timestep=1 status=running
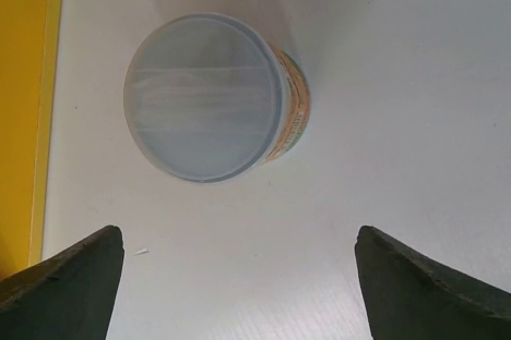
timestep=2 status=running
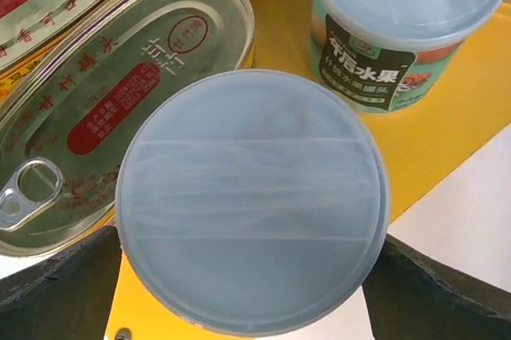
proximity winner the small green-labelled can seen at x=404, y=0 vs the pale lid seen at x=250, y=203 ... the pale lid
